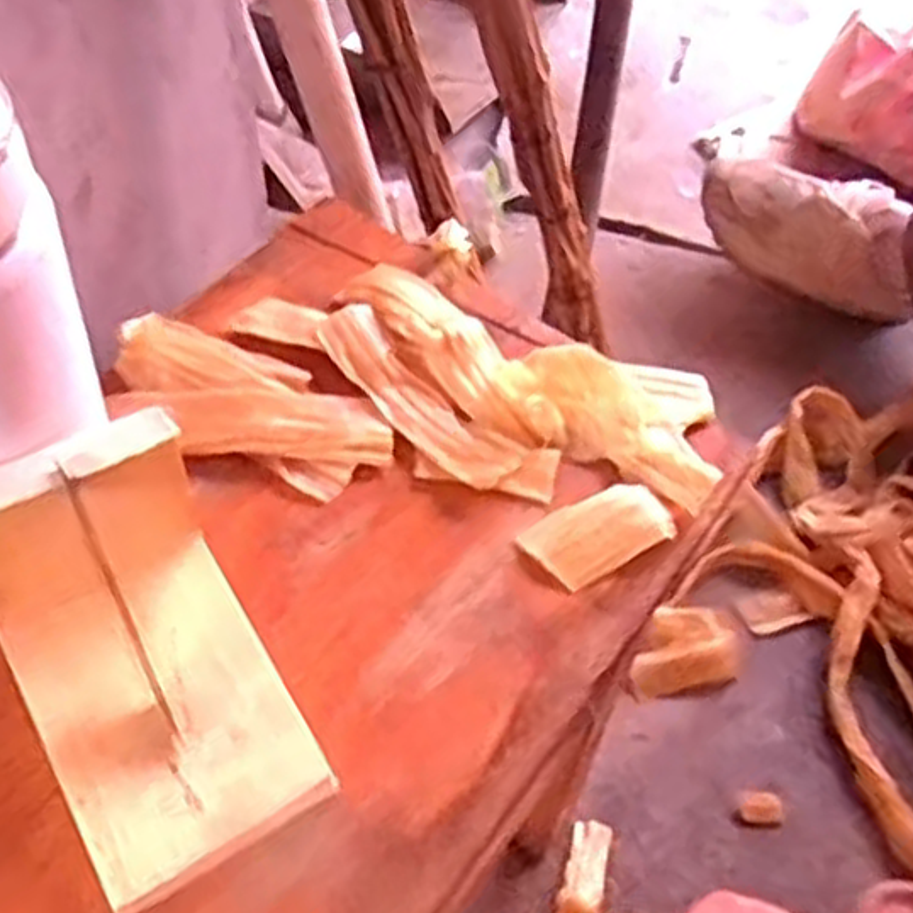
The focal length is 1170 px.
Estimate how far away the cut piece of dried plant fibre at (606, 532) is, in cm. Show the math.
Opposite edges: (540, 569), (658, 499)
Physical size ≈ 5.3 cm
Apparent size = sqrt((658 - 540)^2 + (569 - 499)^2) = 137 px
Depth = focal length * physical size / apparent size = 1170 * 5.3 / 137 = 45.3 cm
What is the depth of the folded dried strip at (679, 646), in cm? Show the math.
Opposite edges: (633, 658), (742, 657)
Physical size ≈ 8.0 cm
Apparent size = sqrt((742 - 633)^2 + (658 - 657)^2) = 109 px
Depth = focal length * physical size / apparent size = 1170 * 8.0 / 109 = 85.9 cm
